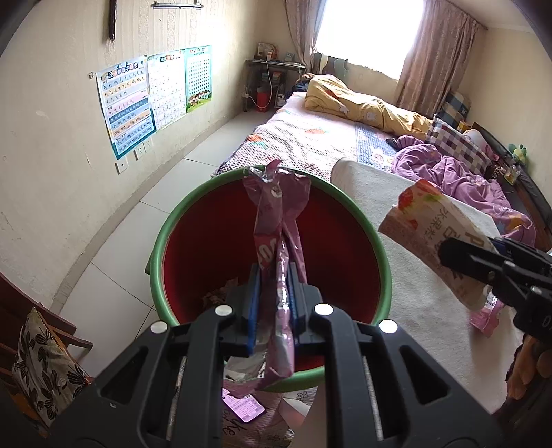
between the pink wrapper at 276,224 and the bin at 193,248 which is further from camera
the bin
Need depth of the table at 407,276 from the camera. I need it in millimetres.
about 250 mm
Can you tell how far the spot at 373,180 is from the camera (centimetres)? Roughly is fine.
about 39 cm
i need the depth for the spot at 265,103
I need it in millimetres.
about 2521 mm
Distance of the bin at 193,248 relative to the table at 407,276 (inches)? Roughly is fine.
about 11 in
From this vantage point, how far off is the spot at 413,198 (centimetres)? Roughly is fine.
about 12 cm
